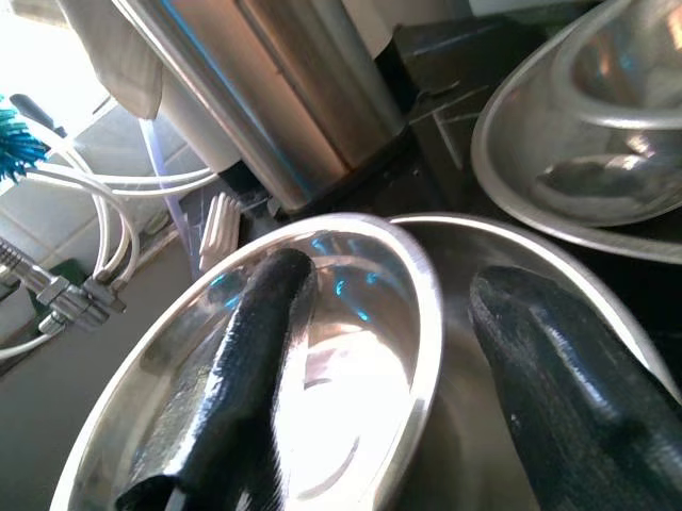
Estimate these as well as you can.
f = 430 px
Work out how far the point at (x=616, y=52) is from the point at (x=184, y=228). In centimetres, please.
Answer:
39.3 cm
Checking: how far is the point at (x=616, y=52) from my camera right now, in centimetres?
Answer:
16.8 cm
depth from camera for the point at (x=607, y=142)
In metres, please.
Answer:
0.148 m
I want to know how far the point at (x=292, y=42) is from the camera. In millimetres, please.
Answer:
257 mm
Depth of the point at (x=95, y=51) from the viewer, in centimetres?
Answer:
31.3 cm
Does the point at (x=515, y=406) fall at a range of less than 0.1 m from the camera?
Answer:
yes
